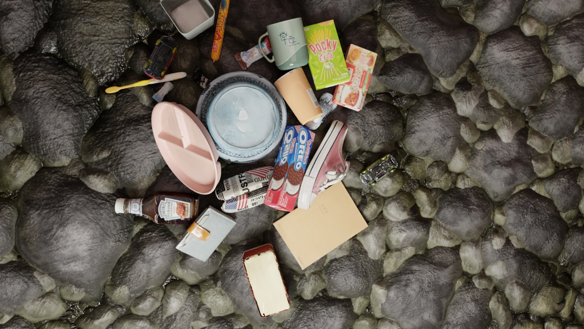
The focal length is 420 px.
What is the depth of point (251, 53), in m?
1.005
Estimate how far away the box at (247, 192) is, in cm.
105.2
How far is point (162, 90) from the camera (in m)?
0.990
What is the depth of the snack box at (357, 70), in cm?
104.8
